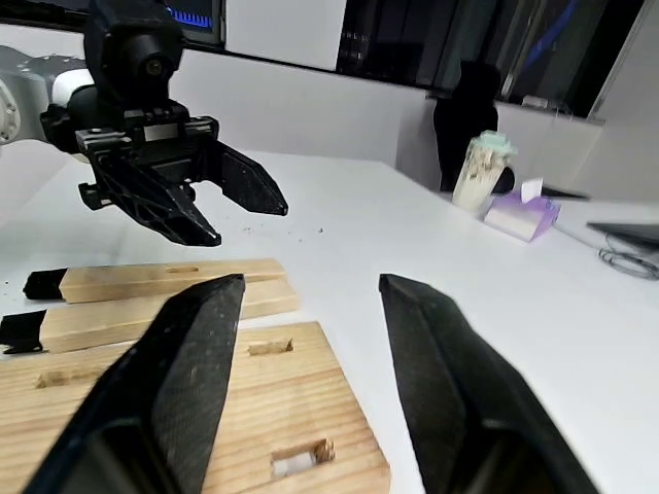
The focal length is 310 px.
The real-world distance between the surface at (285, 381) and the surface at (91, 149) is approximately 18.1 centimetres.
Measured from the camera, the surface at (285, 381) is 20.1 centimetres away.
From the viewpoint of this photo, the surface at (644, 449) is 21.1 centimetres away.
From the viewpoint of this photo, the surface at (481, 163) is 62.2 centimetres away.
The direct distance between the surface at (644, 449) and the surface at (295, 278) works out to 30.5 centimetres.
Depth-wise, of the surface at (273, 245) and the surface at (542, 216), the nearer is the surface at (273, 245).
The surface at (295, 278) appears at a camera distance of 33.5 centimetres.
